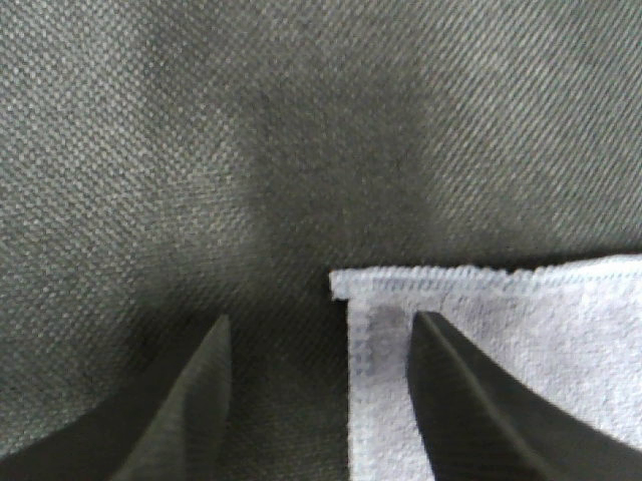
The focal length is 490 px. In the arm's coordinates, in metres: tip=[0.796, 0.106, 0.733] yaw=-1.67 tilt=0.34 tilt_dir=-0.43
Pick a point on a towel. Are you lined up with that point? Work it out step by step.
Towel: at (560, 326)
Where the gripper would land: (316, 344)
Offset right in the picture: about 0.064 m
Offset up in the picture: about 0.005 m
Picture right, in the arm's axes = (cos(yaw), sin(yaw)) = (cos(-1.67), sin(-1.67)) = (-0.099, -0.995)
Picture up, in the arm's axes = (-sin(yaw), cos(yaw)) = (0.995, -0.099)
Move = offset right * picture right + offset up * picture up = 0.064 * (-0.099, -0.995) + 0.005 * (0.995, -0.099) = (-0.001, -0.064) m
Target = tip + move = (0.796, 0.106) + (-0.001, -0.064) = (0.795, 0.042) m
Length of the move = sqrt((-0.001)^2 + (-0.064)^2) = 0.064 m
Lined up (within 0.02 m)? 0.064 >= 0.02, so no
